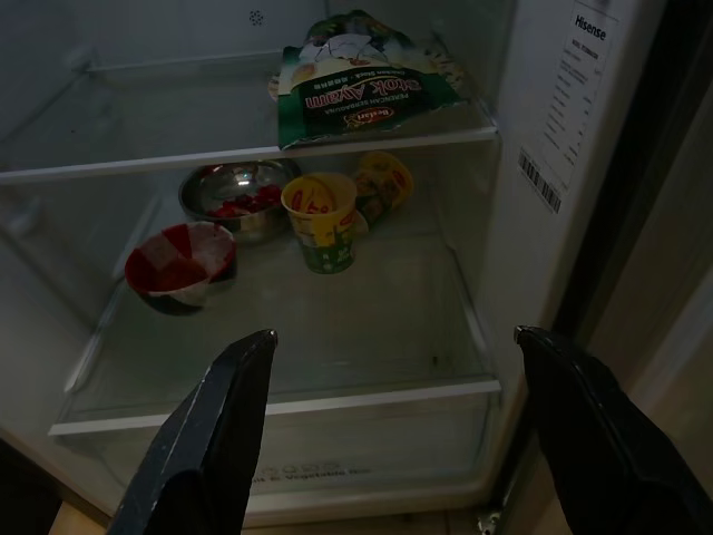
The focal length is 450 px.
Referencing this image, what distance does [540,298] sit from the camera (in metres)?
0.324

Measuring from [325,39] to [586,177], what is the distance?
0.285 meters

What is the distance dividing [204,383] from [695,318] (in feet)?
0.705

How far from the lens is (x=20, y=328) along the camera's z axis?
0.416 metres

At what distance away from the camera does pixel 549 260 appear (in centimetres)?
30.3

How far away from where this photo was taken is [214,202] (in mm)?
626

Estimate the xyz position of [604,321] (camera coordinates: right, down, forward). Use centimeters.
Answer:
(14.8, 3.8, 26.5)

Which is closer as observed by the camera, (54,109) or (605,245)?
(605,245)

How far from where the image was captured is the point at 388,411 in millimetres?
433

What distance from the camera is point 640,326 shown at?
0.236m

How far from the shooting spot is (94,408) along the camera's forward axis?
0.465 meters

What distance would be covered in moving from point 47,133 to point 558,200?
49.6 cm

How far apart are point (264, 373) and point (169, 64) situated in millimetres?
581

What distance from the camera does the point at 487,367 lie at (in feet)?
1.474

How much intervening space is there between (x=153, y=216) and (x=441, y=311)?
43.5 cm

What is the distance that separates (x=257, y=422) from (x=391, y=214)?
530 mm

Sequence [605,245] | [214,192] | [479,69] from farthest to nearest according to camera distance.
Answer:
[214,192]
[479,69]
[605,245]

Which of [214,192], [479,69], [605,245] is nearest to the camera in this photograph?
[605,245]

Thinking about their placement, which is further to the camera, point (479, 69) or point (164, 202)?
point (164, 202)

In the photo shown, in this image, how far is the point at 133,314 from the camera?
0.551m

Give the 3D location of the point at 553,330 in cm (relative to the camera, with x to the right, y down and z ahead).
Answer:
(14.7, 5.5, 33.4)

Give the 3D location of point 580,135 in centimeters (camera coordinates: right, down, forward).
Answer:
(12.5, -6.8, 24.9)

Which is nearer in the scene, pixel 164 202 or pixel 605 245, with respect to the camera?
pixel 605 245
